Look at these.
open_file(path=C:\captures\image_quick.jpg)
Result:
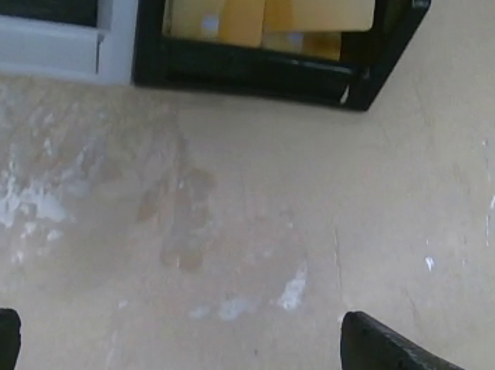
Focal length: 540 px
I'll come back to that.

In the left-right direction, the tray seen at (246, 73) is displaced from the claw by 2.6 cm to the right.
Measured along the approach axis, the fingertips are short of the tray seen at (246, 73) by 14.6 cm.
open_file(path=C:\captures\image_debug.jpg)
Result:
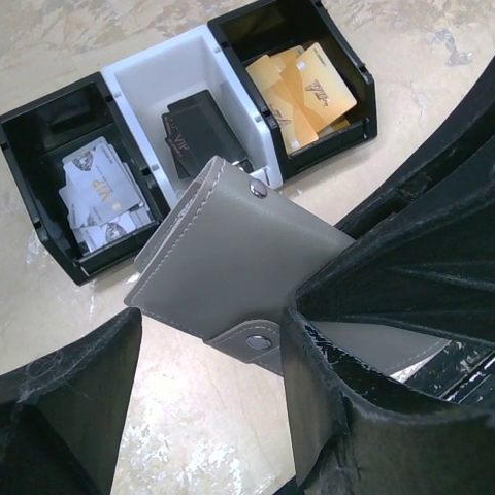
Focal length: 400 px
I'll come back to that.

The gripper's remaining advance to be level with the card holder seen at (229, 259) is 0.5 cm.
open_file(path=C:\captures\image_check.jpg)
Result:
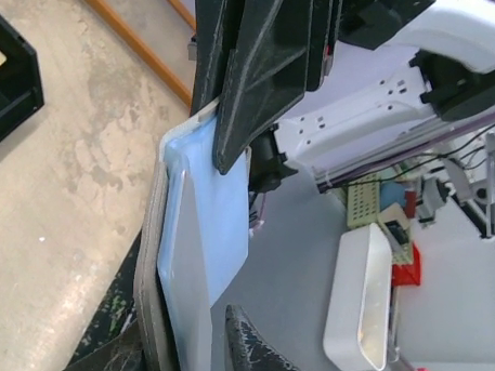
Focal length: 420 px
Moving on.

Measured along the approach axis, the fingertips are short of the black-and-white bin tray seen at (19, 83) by 35.1 cm.
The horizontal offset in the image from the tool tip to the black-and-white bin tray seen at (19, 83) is 20.5 cm to the left.
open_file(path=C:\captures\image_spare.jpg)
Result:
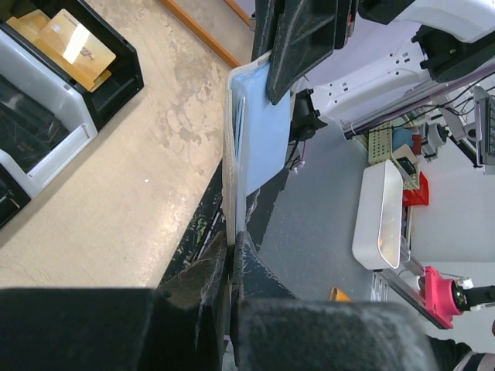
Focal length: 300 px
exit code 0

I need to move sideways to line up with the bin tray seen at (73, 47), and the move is 24.0 cm to the left.
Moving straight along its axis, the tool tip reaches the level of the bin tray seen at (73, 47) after 35.0 cm.
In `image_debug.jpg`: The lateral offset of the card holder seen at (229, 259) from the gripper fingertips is 0.7 cm to the right.
